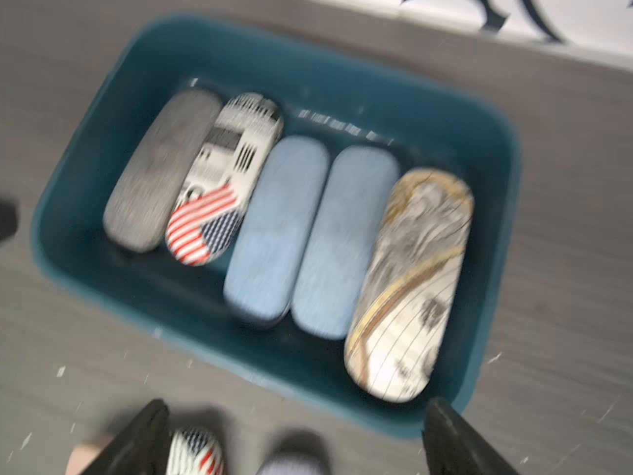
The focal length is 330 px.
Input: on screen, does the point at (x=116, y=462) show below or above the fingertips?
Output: Below
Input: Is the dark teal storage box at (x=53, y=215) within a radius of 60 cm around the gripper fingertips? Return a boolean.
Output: True
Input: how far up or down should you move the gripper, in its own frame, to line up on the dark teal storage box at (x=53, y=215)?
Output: Down: 2.3 cm
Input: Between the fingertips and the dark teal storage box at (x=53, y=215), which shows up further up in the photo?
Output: The dark teal storage box at (x=53, y=215)
